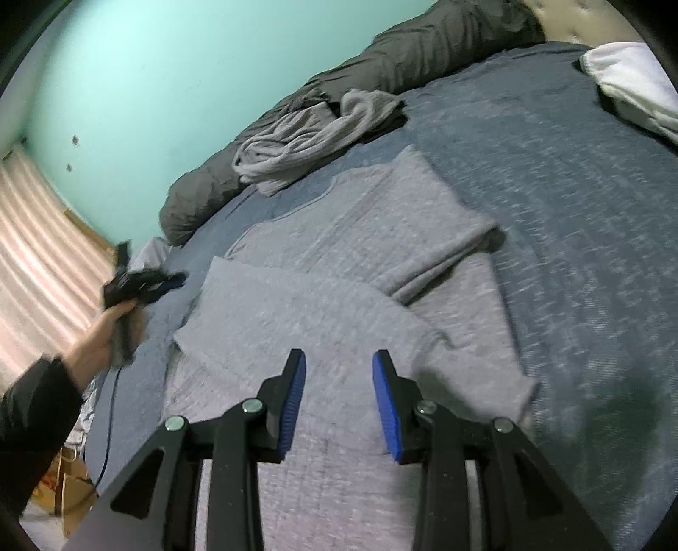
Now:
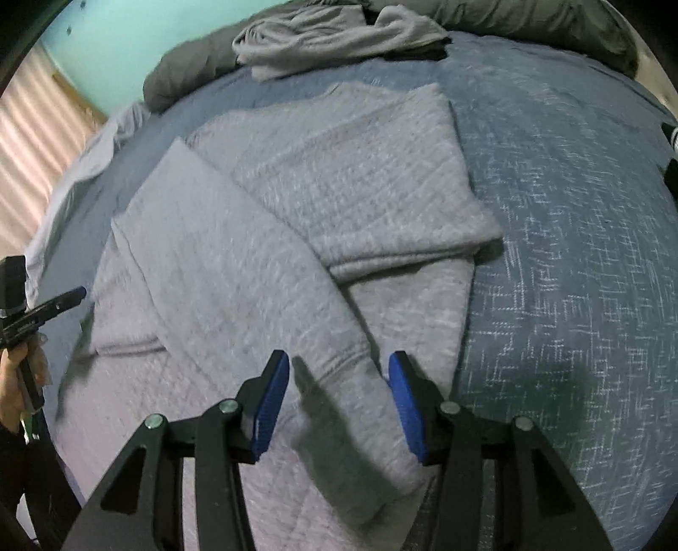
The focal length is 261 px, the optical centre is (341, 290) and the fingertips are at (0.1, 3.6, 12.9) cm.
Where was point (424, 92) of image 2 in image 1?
[405, 155]
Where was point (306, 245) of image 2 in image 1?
[368, 285]
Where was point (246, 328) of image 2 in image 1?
[338, 363]
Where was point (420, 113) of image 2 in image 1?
[409, 171]
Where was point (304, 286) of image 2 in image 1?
[377, 309]
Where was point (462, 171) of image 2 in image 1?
[453, 195]
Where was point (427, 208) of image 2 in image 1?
[441, 230]
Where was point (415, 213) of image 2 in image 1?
[434, 238]
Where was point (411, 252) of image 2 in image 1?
[442, 259]
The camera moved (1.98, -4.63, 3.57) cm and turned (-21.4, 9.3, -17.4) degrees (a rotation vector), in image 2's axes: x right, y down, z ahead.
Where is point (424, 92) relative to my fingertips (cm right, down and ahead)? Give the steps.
Match in image 1: (405, 155)
Lens distortion: too large to triangulate
Depth by eye ~ 18.8 cm
Right of the camera ~ 8.0 cm
Down from the camera ~ -19.1 cm
From the fingertips = (right, down, depth) - fingertips = (8.0, -19.1, 18.8) - (0.1, 3.6, 12.9) = (7.9, -22.7, 5.9) cm
Is that point where the fingertips would close? no
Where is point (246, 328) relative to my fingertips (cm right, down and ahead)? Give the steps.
Match in image 1: (338, 363)
Lens distortion: small
Corrected for the turn = (338, 363) rotated by (21.4, -9.3, 17.4) degrees = (289, 255)
Disparity in y = 255 - 328 = -73 px
Pixels from centre = 255 - 290 = -35 px
Depth = (focal length * move down - pixels from centre * move ahead) / disparity = (261 * (-4.63) - (-35) * 3.57) / (-73) = (-1208.43 - (-124.95)) / (-73) = -1083.48 / (-73) = 14.8 cm
Right of the camera ~ -5.7 cm
Down from the camera ~ 2.3 cm
From the fingertips = (right, down, depth) - fingertips = (-5.7, 2.3, 14.8) - (0.1, 3.6, 12.9) = (-5.8, -1.3, 1.9) cm
Is that point where the fingertips would close? no
